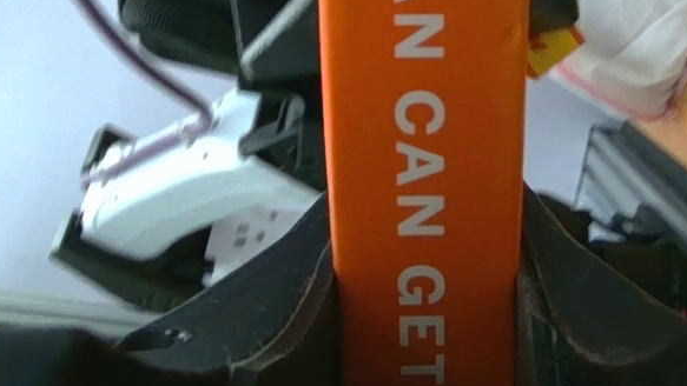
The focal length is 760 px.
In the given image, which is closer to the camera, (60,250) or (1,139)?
(60,250)

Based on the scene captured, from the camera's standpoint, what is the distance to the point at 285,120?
0.363 m

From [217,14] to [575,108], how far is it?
0.607 metres

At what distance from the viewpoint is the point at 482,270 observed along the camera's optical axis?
0.102 metres

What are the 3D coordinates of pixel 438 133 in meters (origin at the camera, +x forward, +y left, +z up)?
(0.096, -0.012, 0.008)

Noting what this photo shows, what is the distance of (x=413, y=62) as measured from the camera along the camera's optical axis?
9.3 centimetres

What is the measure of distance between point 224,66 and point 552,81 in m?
0.563

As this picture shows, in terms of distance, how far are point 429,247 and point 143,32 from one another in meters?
0.236

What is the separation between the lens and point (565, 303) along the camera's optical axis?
0.284 feet

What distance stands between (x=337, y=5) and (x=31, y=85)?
2.735 feet

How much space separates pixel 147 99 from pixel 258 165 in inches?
19.78

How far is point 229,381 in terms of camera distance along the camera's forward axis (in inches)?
2.67

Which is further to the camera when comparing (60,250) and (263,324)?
(60,250)

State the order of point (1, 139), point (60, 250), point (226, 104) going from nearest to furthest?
1. point (226, 104)
2. point (60, 250)
3. point (1, 139)

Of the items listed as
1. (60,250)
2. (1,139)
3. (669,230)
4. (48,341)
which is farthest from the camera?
(1,139)

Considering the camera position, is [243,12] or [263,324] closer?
[263,324]

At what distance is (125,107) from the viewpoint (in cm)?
85.1

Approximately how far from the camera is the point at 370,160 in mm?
99

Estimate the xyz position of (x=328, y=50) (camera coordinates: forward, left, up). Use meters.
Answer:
(0.095, 0.002, 0.018)

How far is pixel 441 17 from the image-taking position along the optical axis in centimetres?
9.1

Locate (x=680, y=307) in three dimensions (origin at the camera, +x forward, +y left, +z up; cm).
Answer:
(52.3, -23.8, -8.1)

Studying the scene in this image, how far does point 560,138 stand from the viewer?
32.96 inches

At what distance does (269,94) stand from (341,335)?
0.878 ft
